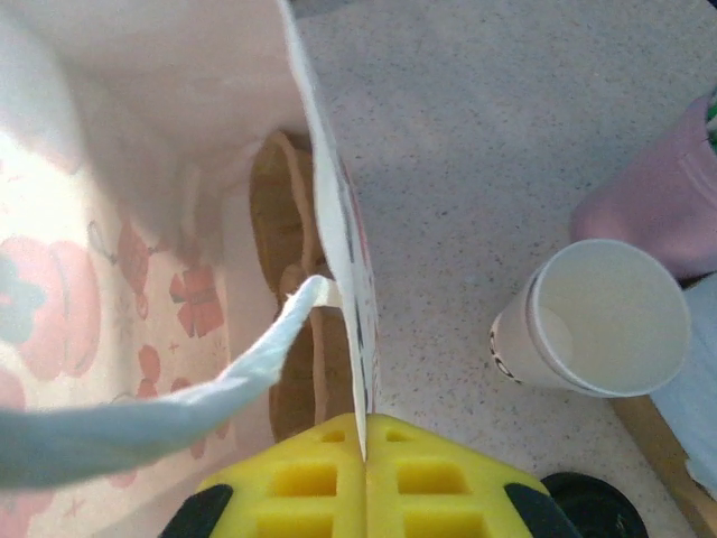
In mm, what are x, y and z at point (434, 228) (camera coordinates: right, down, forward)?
(65, -40, 388)

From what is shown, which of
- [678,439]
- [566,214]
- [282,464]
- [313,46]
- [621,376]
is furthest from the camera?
[313,46]

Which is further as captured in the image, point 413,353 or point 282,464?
point 413,353

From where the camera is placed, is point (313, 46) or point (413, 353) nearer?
point (413, 353)

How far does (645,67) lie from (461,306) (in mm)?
336

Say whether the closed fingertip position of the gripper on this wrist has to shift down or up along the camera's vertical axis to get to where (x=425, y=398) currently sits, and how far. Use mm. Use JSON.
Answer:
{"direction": "down", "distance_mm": 63}

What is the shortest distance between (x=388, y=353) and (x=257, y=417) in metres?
0.112

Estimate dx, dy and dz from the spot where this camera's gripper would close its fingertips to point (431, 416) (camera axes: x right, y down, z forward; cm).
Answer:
(5.4, 7.6, 24.6)

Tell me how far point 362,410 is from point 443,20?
49.3cm

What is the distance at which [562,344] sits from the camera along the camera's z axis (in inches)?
13.27

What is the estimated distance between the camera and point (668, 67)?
1.494 ft

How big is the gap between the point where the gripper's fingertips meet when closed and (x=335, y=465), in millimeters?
24

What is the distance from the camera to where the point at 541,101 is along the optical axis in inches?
17.14

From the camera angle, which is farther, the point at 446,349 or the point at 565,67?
the point at 565,67

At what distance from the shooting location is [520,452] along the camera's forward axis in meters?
0.334

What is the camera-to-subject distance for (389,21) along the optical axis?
0.459 meters

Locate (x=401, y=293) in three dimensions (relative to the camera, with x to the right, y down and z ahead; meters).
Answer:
(0.035, 0.016, 0.369)

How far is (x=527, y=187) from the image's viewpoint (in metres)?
0.405

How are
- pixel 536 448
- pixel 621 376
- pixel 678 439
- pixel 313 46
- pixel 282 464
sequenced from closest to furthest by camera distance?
pixel 282 464 < pixel 621 376 < pixel 678 439 < pixel 536 448 < pixel 313 46

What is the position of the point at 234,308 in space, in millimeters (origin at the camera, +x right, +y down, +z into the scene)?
(-99, 28, 347)

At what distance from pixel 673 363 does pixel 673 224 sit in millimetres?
101

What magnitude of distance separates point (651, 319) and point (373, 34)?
1.232ft

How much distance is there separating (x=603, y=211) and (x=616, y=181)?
0.025 metres

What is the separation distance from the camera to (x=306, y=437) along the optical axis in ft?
0.258

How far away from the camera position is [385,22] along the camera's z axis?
45.9cm

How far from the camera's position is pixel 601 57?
0.456 meters

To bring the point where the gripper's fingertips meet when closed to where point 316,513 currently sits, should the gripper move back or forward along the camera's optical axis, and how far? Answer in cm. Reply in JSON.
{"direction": "back", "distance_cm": 3.5}
